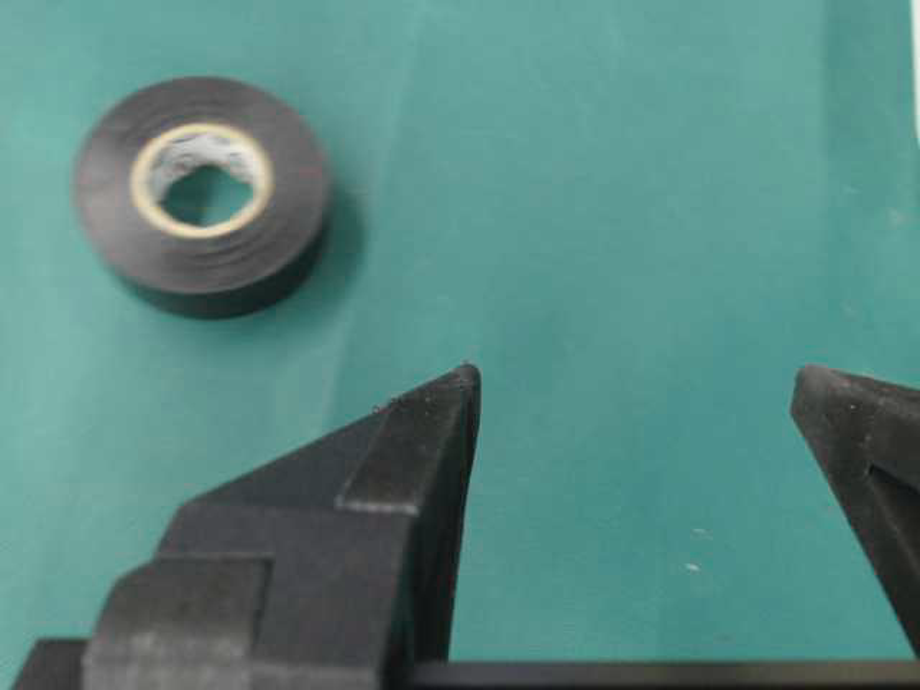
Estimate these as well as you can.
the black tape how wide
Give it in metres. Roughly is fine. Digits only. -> 0.07
